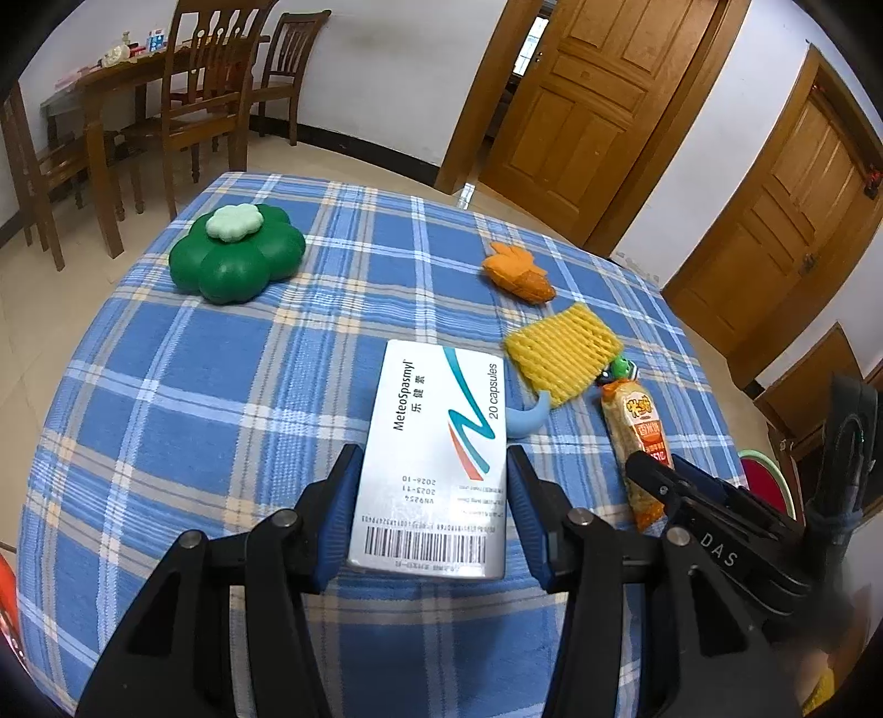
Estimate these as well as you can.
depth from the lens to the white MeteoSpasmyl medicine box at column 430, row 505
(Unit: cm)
10.1 centimetres
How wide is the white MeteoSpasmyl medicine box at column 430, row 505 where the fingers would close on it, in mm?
48 millimetres
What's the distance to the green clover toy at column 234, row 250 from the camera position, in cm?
17.0 centimetres
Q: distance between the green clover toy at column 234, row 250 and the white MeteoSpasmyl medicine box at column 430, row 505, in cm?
17.9 centimetres
